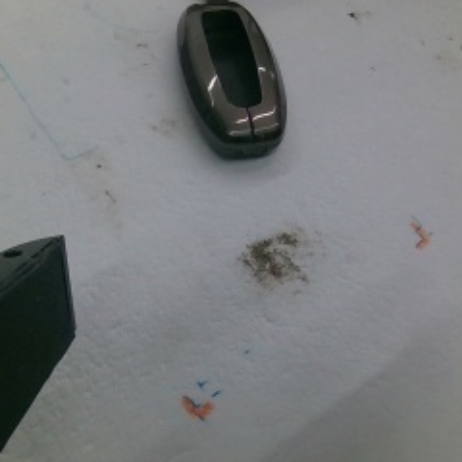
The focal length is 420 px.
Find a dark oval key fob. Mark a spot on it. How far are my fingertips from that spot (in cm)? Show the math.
Where the fingertips would meet: pixel (264, 258), depth ≈ 11.4 cm
Dark oval key fob: pixel (230, 70), depth ≈ 17.5 cm
Forward = object depth - fingertip depth = 17.5 - 11.4 = 6.1 cm
Right of the fingertips ≈ -0.9 cm
Down from the fingertips ≈ -7.5 cm
Straight-line distance = √(forward² + right² + down²) = √(6.1² + (-0.9)² + (-7.5)²) = 9.7 cm
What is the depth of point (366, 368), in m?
0.128
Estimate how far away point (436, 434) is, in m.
0.120
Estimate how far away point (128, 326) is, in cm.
13.1
